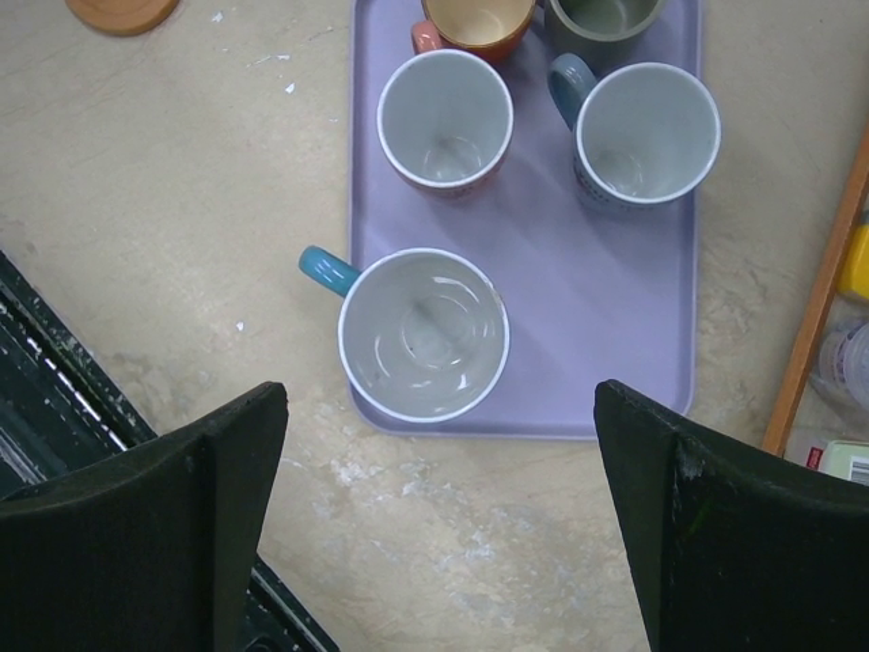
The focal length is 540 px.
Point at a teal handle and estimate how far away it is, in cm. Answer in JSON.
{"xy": [318, 264], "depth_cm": 26.8}
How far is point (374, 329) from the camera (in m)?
0.28
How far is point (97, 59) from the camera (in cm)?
36.9
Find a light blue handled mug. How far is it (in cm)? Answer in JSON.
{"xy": [424, 326], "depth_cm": 34.7}
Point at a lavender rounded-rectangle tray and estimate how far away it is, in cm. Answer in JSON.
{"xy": [599, 291], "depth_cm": 34.7}
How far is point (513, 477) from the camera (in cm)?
35.6
